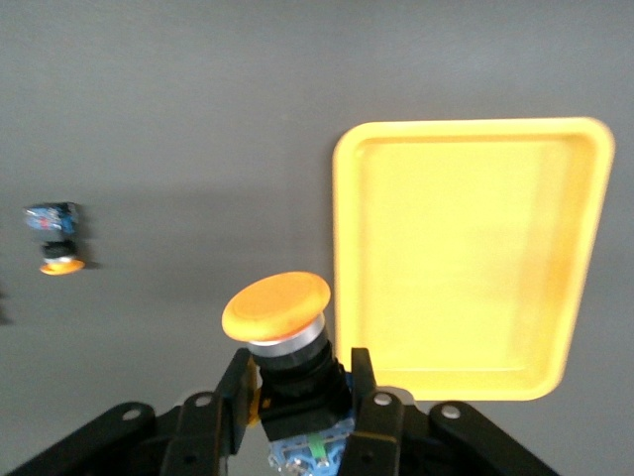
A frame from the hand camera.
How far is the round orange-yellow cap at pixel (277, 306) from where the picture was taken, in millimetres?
Looks like 135 millimetres.
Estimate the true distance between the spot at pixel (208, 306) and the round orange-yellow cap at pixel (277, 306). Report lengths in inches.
My estimate is 14.4 inches.
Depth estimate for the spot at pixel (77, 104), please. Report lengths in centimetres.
The depth is 39.9 centimetres.
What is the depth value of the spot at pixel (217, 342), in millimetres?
The camera is 493 millimetres from the spot at pixel (217, 342).
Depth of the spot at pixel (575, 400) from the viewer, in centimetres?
Somewhere near 49.8 centimetres.
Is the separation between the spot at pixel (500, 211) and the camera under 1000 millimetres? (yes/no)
yes
